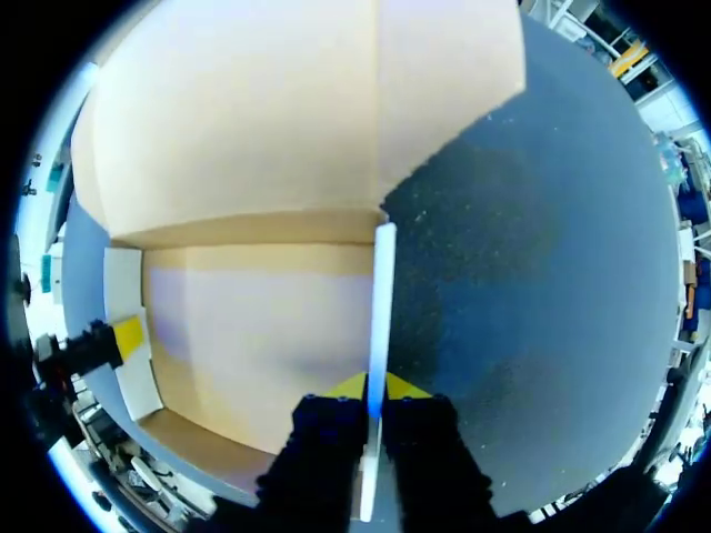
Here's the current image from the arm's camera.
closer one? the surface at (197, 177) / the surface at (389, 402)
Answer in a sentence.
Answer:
Between the surface at (197, 177) and the surface at (389, 402), the lens is nearest to the surface at (389, 402).
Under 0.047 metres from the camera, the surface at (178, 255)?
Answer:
No.
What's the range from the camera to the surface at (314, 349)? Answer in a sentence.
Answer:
In this image, the depth of the surface at (314, 349) is roughly 0.11 metres.
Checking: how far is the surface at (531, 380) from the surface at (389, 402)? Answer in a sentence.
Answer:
The distance of the surface at (531, 380) from the surface at (389, 402) is about 0.10 metres.
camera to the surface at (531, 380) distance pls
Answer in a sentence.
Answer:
The camera is separated from the surface at (531, 380) by 0.11 metres.
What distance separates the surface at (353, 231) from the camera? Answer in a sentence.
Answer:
Looking through the camera, the surface at (353, 231) is about 0.10 metres away.
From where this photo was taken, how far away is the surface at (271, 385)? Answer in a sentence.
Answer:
The distance from the camera to the surface at (271, 385) comes out to 0.11 metres.
